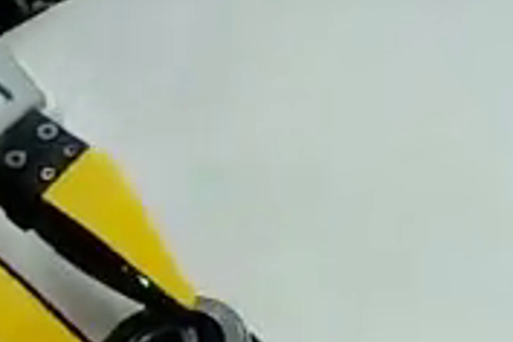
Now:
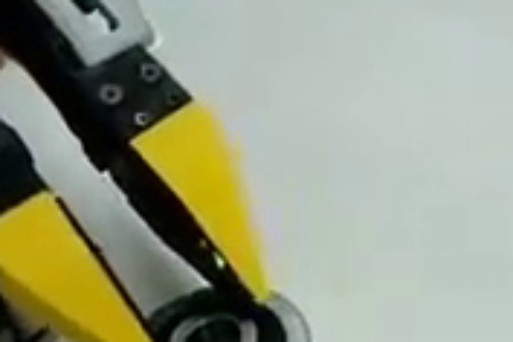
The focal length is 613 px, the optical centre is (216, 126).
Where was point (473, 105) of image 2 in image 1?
[407, 89]
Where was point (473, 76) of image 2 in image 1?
[406, 60]
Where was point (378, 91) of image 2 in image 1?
[315, 91]
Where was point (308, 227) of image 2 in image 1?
[257, 233]
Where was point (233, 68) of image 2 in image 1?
[179, 92]
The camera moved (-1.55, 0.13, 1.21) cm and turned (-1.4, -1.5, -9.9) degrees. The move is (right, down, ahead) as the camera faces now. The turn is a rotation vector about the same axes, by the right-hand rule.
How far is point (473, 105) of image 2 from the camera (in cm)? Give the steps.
Match in image 1: (407, 89)
Lens distortion: too large to triangulate
Depth ≈ 22.6 cm
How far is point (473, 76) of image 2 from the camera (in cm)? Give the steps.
Match in image 1: (406, 60)
Lens distortion: too large to triangulate
Depth ≈ 24.6 cm
